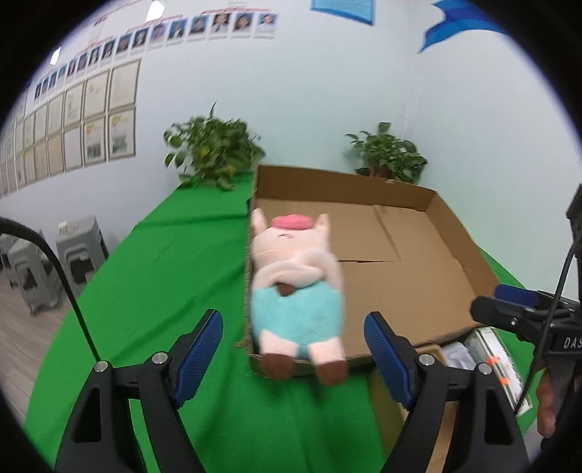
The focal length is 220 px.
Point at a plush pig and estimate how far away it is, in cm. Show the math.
Location: (297, 291)
Edges: (250, 299), (343, 294)
Apparent size = sqrt((343 - 250)^2 + (299 - 294)^2) = 93 px
Real size: about 9.3 cm
Distance from the camera = focal length * real size / apparent size = 220 * 9.3 / 93 = 22.0 cm
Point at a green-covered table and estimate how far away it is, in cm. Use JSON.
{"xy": [164, 262], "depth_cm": 39.3}
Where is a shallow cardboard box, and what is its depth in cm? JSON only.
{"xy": [407, 262], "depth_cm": 38.8}
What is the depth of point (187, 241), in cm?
47.5
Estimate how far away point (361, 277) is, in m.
0.35
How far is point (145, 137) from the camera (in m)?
1.00
